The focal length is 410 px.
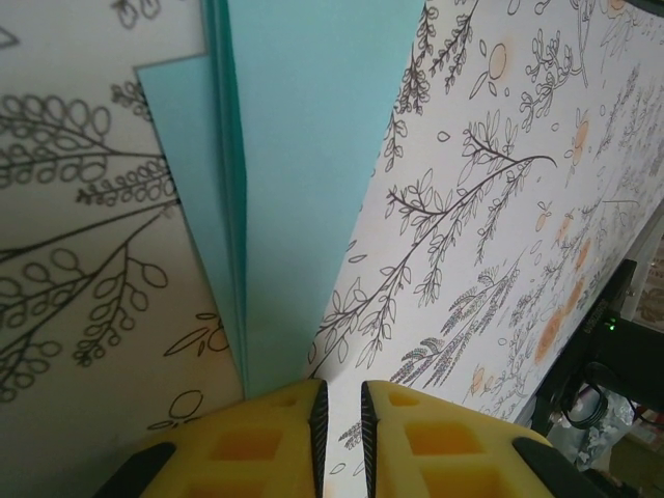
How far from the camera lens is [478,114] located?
0.352ft

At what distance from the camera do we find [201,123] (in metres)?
0.056

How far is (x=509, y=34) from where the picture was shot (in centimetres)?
10.6

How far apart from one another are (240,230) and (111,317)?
22 mm

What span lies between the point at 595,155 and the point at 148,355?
0.220 meters

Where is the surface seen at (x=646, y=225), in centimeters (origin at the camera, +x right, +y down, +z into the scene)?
(33.5, -2.6, 43.1)

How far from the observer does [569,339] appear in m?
0.320

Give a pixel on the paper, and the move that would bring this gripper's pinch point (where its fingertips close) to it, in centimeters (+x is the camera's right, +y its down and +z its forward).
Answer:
(311, 156), offset (-0.6, -5.1, -2.3)

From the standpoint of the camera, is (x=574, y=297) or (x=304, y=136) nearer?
(x=304, y=136)

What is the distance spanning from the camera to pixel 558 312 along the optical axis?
25.8 cm

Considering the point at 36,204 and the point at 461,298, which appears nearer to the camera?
the point at 36,204

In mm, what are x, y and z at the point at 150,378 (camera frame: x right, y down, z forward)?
(-29, 20, 63)

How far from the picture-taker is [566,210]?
0.196 m

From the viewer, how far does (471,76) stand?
0.326 feet

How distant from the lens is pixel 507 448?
2.38 inches

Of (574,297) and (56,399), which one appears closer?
(56,399)

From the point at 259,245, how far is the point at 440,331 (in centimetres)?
8.6

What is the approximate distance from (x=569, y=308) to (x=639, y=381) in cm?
10.3
